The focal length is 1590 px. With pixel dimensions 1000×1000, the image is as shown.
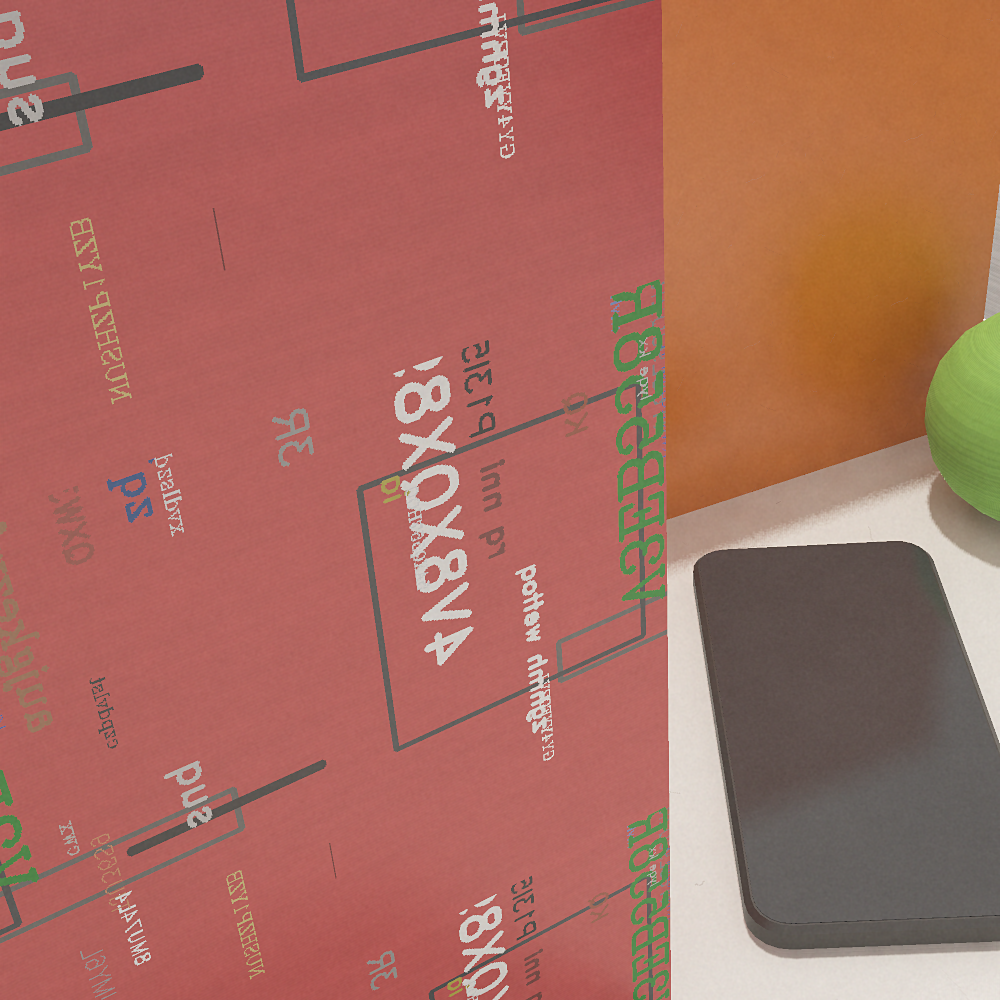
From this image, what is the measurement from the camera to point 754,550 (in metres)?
0.483

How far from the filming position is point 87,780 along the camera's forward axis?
24.0 centimetres

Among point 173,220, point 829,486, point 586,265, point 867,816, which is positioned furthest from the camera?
point 829,486

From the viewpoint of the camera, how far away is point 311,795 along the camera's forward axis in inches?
10.48

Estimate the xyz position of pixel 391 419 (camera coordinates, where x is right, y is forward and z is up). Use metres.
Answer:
(-0.016, 0.238, 0.012)

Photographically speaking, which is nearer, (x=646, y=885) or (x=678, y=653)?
(x=646, y=885)

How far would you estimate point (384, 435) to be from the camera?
239mm

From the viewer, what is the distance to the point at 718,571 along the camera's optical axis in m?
0.475

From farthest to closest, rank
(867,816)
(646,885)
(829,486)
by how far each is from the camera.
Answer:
(829,486), (867,816), (646,885)

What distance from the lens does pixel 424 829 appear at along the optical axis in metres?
0.285

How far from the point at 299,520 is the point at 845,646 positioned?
244mm

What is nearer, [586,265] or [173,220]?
[173,220]

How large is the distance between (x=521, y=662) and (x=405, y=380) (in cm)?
6.5

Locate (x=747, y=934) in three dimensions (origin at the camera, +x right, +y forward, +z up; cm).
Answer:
(5.8, 37.4, -10.2)

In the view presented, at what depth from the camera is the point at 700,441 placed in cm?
50.2

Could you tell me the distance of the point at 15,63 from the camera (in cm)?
18.5

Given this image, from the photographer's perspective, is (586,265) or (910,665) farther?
(910,665)

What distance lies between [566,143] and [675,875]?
0.711 feet

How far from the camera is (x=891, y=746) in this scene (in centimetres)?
41.0

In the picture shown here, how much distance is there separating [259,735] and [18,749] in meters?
0.039

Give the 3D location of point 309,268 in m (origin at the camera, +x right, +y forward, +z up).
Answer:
(-0.026, 0.219, 0.032)

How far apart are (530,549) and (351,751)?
45mm

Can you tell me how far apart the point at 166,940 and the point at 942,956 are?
189 millimetres
